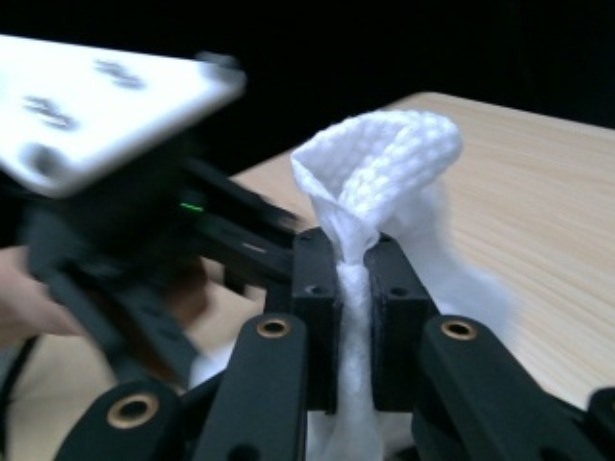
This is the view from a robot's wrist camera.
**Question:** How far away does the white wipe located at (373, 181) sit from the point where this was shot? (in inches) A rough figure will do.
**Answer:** ~4 in.

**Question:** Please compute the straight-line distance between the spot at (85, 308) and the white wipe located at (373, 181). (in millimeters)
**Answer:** ~102 mm.

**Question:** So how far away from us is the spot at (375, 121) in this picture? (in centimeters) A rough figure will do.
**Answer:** ~11 cm.

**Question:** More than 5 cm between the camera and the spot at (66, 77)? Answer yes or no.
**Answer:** Yes.

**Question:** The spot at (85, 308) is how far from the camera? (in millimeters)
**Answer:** ~136 mm.

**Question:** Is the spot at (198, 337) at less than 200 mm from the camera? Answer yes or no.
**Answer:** No.

